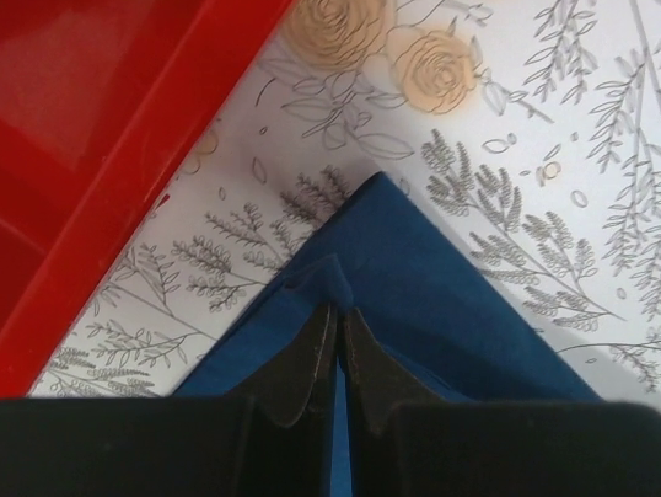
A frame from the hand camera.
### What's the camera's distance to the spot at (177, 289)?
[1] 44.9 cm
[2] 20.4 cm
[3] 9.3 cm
2

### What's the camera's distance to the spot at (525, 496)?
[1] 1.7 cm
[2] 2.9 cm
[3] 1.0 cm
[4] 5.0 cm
2

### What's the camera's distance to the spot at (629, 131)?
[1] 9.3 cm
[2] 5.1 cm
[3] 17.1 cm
3

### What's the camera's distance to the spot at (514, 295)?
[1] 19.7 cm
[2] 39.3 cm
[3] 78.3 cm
1

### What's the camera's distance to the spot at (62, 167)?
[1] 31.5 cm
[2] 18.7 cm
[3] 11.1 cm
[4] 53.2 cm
2

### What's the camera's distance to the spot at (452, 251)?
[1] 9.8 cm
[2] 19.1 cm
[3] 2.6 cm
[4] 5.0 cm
2

